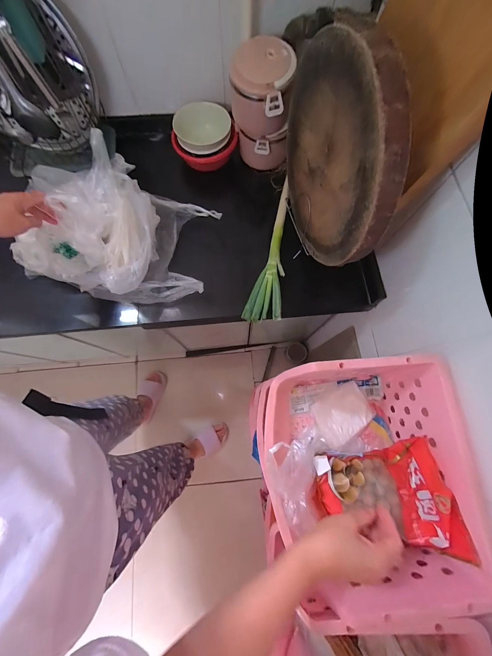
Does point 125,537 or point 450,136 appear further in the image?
point 125,537

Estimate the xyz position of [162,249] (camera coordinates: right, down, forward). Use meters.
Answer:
(-0.216, -0.203, 0.648)

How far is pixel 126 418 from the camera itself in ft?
2.515

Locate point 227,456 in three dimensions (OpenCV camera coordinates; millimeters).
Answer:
(-87, 592, 1146)

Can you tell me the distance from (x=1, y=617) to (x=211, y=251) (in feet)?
2.500

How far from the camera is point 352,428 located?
0.570 m

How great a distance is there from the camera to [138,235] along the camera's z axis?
1.847 feet

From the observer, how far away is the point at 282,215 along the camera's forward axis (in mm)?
665

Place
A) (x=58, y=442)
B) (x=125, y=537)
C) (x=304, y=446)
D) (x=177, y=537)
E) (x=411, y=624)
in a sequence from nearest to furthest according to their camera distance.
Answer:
(x=58, y=442), (x=411, y=624), (x=125, y=537), (x=304, y=446), (x=177, y=537)

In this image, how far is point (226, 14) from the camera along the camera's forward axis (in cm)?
56.6

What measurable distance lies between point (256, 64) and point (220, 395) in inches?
75.08

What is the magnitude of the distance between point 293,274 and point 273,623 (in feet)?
2.028

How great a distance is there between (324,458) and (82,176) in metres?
0.762

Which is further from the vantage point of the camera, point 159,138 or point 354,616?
point 159,138

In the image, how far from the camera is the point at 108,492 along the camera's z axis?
40.4 centimetres

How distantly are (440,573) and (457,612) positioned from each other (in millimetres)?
58

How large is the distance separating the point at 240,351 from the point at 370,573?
3.487ft

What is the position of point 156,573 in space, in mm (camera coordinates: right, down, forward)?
(-329, 902, 916)

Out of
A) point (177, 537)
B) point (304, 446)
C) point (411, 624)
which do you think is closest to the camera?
point (411, 624)

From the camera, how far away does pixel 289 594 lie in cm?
29.1

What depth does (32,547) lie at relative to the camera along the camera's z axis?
0.638 feet

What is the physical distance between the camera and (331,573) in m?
0.304
